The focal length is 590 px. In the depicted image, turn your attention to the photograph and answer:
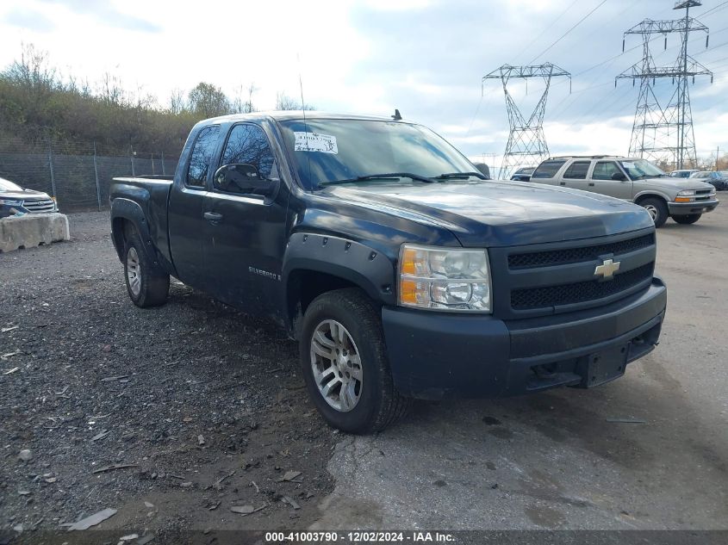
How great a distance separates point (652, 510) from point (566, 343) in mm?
867

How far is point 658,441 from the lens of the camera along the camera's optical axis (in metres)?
3.50

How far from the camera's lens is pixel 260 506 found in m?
2.83

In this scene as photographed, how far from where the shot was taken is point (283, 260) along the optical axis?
375 centimetres

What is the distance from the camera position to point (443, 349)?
290cm

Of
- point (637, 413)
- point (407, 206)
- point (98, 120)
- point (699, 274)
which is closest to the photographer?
point (407, 206)

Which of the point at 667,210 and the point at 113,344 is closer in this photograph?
the point at 113,344

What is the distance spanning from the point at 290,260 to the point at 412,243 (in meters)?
0.97

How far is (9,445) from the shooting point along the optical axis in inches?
135

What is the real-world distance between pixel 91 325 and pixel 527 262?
4.53m

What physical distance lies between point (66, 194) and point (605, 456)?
2163 cm

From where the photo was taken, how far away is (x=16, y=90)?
2481 centimetres

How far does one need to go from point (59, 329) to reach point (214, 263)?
2.11m

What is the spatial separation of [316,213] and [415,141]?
163 cm

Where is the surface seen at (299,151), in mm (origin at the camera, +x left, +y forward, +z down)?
(443, 4051, -827)

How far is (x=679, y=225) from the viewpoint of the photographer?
16266 millimetres

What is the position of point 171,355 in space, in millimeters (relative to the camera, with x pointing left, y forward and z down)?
(1620, 4961, 694)

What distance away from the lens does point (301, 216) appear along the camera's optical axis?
3.68 meters

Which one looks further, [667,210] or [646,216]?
[667,210]

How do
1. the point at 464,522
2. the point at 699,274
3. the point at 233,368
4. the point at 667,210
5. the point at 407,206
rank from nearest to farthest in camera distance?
the point at 464,522
the point at 407,206
the point at 233,368
the point at 699,274
the point at 667,210

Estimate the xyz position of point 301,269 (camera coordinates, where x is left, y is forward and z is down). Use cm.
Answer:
(38, 361, -2)

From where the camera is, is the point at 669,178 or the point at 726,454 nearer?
the point at 726,454

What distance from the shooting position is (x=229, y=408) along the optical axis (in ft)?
13.0
